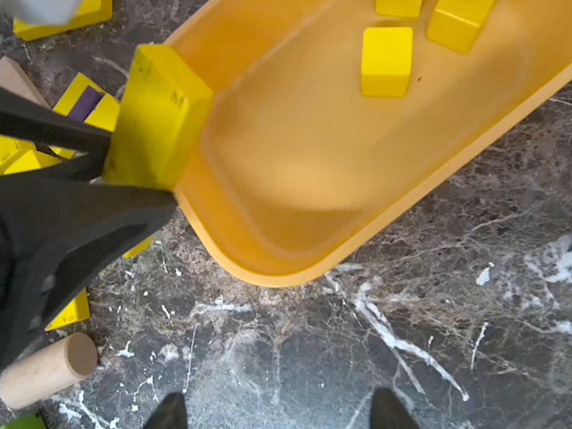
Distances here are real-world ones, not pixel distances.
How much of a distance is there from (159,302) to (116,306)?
0.036 metres

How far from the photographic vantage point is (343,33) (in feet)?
0.884

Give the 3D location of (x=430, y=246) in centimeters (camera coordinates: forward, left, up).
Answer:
(24.4, -9.3, -1.9)

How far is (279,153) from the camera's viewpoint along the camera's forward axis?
268 mm

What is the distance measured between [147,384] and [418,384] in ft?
0.609

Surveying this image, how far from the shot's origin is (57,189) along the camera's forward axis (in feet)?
0.350

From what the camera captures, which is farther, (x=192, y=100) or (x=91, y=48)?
(x=91, y=48)

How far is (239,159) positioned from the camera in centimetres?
27.4

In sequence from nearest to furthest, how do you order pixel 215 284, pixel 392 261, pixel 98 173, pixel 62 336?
pixel 98 173, pixel 392 261, pixel 215 284, pixel 62 336

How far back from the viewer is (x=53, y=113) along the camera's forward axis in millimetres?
136

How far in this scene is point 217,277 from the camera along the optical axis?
0.271 metres

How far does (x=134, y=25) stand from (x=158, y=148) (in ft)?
0.757

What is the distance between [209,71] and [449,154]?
16.9 centimetres

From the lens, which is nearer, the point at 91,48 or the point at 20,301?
the point at 20,301

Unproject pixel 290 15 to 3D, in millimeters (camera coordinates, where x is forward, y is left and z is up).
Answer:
(266, -3, 135)

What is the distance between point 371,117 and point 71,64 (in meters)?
0.264

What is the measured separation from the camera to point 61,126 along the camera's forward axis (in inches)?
5.39

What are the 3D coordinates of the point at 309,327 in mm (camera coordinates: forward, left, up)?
(254, -16, -69)

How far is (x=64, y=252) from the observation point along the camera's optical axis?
0.100 metres

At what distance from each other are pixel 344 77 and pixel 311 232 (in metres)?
0.106

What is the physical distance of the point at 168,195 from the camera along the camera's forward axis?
154mm

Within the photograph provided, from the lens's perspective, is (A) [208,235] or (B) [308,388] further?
(B) [308,388]

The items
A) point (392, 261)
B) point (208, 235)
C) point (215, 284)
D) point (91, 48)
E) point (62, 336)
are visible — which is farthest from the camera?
point (91, 48)
